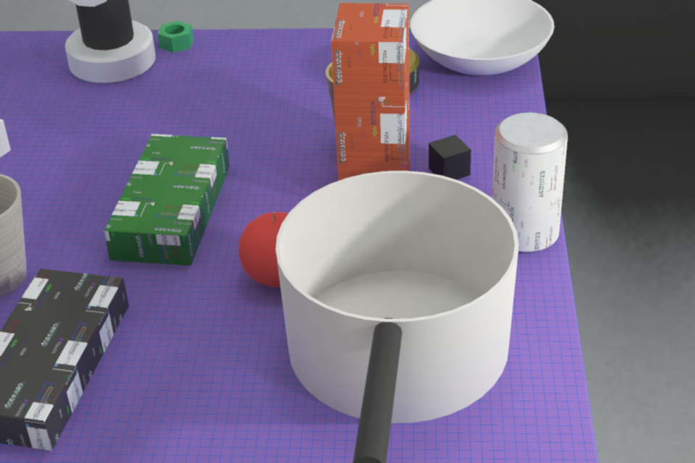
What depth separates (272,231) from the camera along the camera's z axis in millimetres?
1112

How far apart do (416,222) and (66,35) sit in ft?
2.13

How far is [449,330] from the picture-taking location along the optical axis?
0.95m

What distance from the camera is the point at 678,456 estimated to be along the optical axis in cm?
206.7

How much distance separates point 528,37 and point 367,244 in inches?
18.26

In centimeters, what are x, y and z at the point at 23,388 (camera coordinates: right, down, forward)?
(-26.6, 12.9, 100.5)

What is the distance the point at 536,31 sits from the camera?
1.46 meters

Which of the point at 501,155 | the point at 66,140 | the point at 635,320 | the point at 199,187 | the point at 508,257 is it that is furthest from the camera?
the point at 635,320

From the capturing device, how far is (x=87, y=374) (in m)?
1.05

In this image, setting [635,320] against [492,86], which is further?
[635,320]

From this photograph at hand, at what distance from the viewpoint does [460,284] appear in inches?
44.72

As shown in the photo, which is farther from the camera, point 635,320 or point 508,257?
point 635,320

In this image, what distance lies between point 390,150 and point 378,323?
29.8cm

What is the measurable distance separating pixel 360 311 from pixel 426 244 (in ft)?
0.29

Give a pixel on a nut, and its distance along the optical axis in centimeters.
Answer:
(175, 36), 149.7 centimeters

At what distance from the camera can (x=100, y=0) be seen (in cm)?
139.0

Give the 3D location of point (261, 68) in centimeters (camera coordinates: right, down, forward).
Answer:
(-10.3, -19.6, 147.0)

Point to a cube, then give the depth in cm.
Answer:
[449,158], 125.3 cm

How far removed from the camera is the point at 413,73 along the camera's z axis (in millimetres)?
1393
